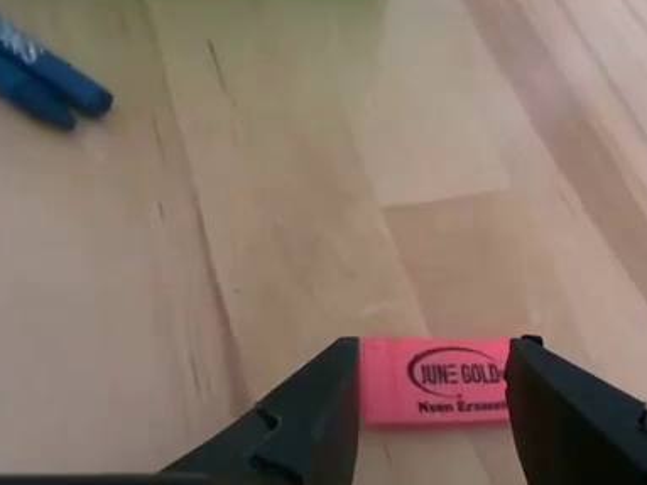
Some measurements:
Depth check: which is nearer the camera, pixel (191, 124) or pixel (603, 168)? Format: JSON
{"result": "pixel (191, 124)"}
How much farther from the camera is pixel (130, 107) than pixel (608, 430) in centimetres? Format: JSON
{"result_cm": 8.6}
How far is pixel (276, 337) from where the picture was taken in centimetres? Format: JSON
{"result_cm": 12.8}
